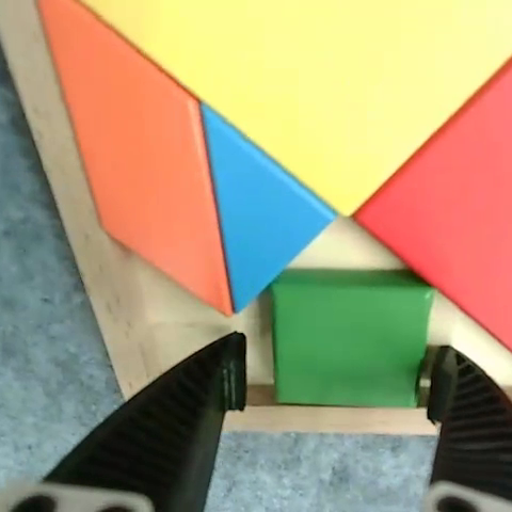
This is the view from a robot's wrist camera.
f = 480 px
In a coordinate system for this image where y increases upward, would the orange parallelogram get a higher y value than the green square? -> Yes
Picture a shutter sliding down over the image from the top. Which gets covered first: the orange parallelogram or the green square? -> The orange parallelogram
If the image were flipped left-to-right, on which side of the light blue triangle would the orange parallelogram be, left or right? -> Right
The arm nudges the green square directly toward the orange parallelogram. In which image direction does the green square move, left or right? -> Left
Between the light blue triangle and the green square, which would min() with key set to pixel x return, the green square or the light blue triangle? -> The light blue triangle
